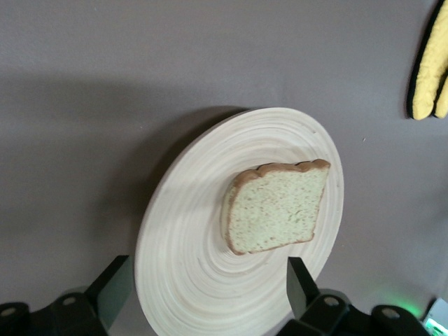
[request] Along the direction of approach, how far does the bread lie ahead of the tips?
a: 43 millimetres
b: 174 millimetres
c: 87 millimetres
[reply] b
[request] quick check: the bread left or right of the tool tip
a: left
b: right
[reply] b
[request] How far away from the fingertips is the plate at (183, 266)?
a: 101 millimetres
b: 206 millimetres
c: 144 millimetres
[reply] c
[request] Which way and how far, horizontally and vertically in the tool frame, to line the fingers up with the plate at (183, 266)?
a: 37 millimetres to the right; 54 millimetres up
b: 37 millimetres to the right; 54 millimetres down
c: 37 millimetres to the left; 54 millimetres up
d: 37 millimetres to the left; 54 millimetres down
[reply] d
